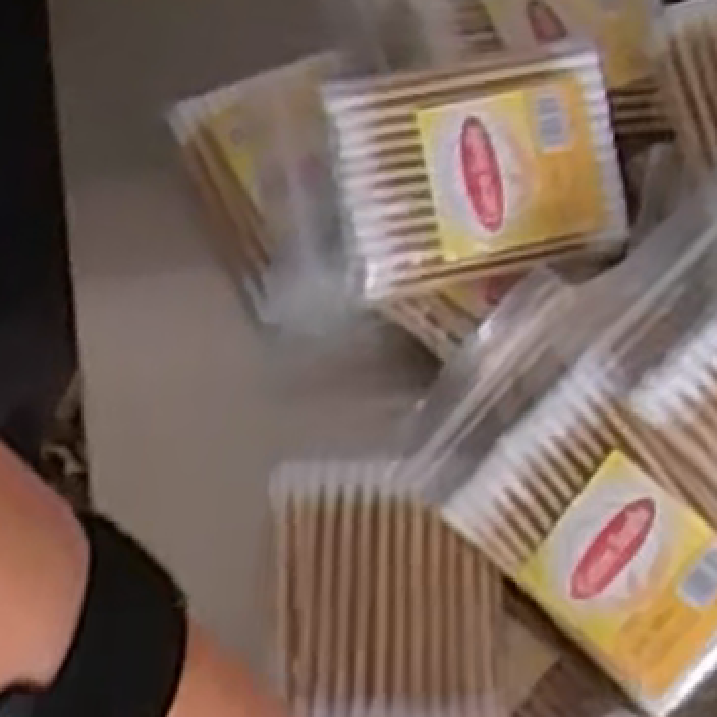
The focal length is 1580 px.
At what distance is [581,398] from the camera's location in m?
0.367

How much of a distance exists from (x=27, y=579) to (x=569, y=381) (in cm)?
15.8

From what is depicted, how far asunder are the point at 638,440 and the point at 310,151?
0.435 feet

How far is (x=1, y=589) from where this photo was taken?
0.808ft

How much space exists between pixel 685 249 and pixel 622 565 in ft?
0.242

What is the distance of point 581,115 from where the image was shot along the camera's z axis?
1.305 feet

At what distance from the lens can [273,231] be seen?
0.439 metres

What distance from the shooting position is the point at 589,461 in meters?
0.369

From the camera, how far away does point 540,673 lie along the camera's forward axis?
0.394 meters

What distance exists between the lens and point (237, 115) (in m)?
0.448

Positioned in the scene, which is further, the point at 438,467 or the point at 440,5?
the point at 440,5

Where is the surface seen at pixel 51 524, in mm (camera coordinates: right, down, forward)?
(-49, 27, 257)

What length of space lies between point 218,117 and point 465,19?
0.250ft

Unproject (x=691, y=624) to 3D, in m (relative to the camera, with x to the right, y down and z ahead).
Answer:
(0.075, 0.060, 0.360)

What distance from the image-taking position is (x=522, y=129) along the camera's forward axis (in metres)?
0.397

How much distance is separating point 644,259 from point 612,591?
7.7cm

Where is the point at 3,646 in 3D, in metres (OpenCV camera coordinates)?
(-0.055, 0.044, 0.248)

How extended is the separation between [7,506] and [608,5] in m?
0.255

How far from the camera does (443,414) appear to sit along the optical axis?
39.4 cm
